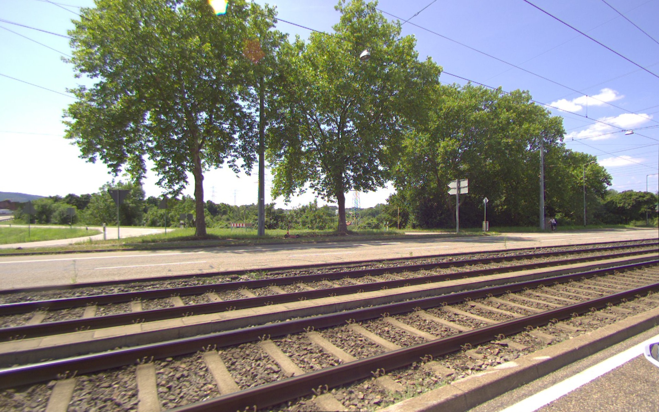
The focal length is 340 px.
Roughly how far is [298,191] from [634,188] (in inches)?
2332

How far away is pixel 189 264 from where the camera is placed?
32.7 feet

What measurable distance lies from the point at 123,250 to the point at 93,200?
70.9 meters

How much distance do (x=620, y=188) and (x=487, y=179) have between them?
3150cm

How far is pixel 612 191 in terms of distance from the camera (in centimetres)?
5991

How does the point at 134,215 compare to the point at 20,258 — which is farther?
the point at 134,215

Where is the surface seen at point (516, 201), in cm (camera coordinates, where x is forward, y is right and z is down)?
(4404, 2401, -84)

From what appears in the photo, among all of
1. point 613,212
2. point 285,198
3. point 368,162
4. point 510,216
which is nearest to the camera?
point 368,162

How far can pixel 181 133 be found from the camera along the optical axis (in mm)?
20719

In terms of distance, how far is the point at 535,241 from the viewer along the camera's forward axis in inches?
719

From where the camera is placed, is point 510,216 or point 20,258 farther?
point 510,216

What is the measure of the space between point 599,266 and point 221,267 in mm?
10676

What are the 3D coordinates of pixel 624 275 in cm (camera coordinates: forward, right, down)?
(903, 780, 171)

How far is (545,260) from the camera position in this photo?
1110 cm

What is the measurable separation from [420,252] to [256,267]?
6.83 m

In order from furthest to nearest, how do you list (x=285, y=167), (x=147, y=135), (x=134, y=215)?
(x=134, y=215)
(x=285, y=167)
(x=147, y=135)

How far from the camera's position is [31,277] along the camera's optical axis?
7.98 meters

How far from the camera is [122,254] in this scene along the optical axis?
41.6ft

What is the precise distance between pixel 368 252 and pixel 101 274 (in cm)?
870

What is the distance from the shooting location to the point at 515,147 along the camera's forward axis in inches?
1511

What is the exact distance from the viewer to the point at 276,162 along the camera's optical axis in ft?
91.4

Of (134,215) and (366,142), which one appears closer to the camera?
(366,142)

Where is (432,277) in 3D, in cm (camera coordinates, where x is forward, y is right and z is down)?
(825, 245, 162)
